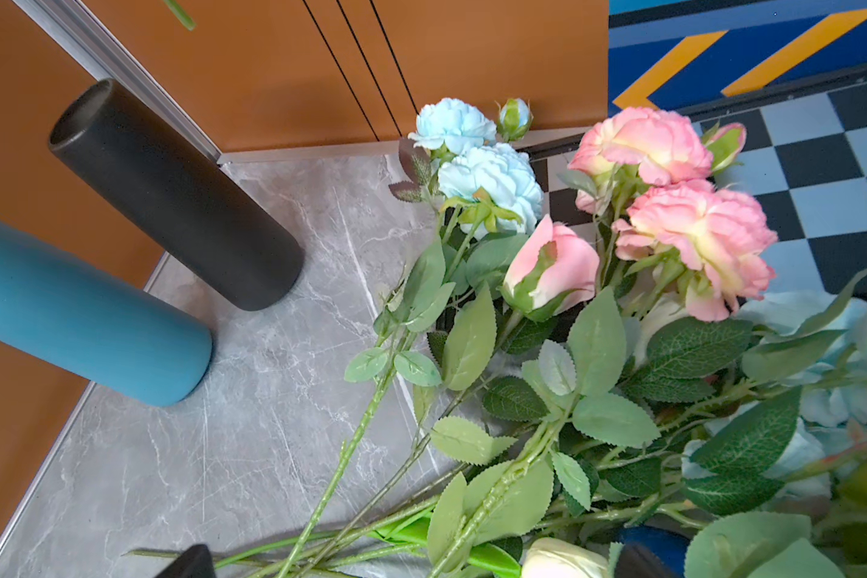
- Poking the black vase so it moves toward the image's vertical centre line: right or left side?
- left
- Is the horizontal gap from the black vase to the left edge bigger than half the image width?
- no
